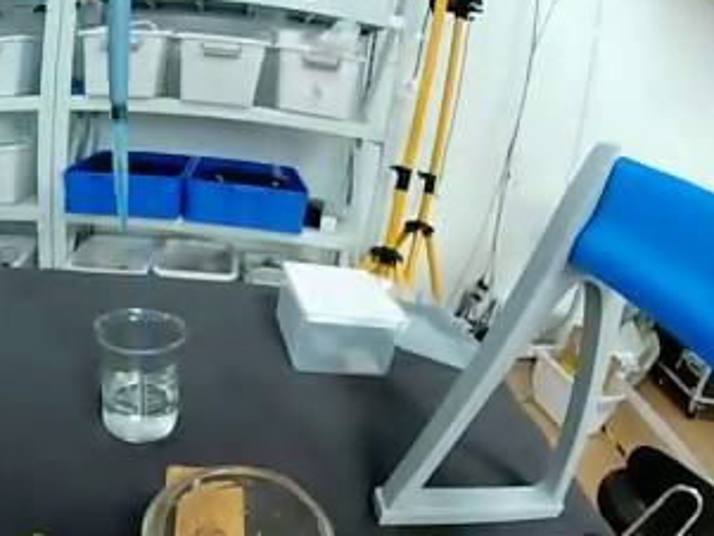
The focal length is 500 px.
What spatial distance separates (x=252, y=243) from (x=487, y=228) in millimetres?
1232

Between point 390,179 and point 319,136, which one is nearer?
point 390,179

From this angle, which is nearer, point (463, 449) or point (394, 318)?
point (463, 449)

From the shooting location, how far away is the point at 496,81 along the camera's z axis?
2345 mm

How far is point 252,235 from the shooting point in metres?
1.714

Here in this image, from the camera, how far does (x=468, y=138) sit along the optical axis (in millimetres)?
2410

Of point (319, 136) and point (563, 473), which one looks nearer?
point (563, 473)

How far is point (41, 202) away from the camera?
1532 mm

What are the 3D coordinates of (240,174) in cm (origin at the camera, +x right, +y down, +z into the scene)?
(-47.9, -41.0, 208.9)

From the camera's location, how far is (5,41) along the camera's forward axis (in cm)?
132.2

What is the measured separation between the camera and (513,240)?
268.4 cm

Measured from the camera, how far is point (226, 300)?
0.590m

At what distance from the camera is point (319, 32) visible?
1.898 metres

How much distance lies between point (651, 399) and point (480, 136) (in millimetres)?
1770

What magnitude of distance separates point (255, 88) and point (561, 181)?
5.952 feet

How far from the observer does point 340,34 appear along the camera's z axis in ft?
4.672

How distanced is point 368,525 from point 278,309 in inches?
11.83

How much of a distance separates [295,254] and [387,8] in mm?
1170

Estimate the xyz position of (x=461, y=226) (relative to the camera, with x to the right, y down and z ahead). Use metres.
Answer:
(0.542, -0.225, 2.558)

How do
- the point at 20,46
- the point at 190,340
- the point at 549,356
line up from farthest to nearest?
the point at 549,356
the point at 20,46
the point at 190,340

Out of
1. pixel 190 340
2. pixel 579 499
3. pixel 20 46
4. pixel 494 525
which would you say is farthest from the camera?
pixel 20 46

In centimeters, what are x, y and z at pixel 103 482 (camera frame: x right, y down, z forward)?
(-16.5, 13.9, 27.6)

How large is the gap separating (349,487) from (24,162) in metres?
1.805
